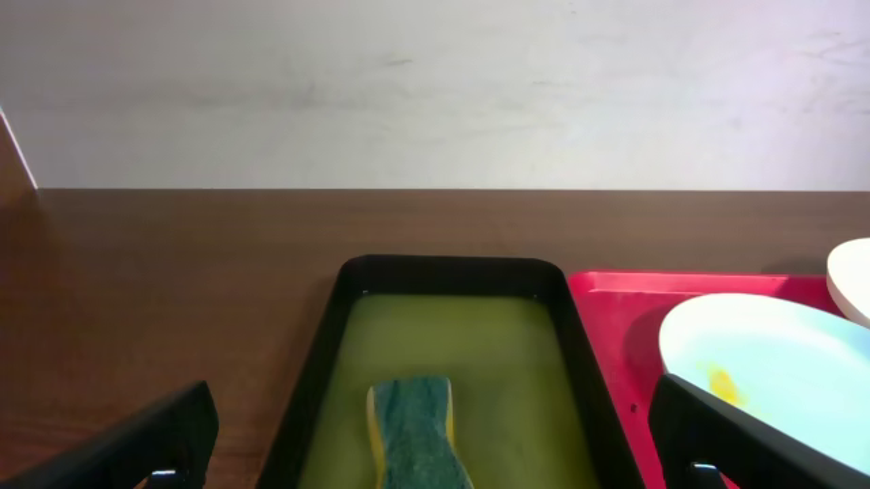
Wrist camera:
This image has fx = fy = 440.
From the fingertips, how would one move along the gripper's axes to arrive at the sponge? left: 0.016 m, then down: 0.135 m, then forward: 0.131 m
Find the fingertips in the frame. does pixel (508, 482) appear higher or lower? lower
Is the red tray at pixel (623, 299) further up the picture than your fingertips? yes
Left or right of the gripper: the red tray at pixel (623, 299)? right
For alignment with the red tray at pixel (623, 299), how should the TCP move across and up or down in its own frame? right: 0.171 m, then down: 0.150 m
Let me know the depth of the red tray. 0.404 m
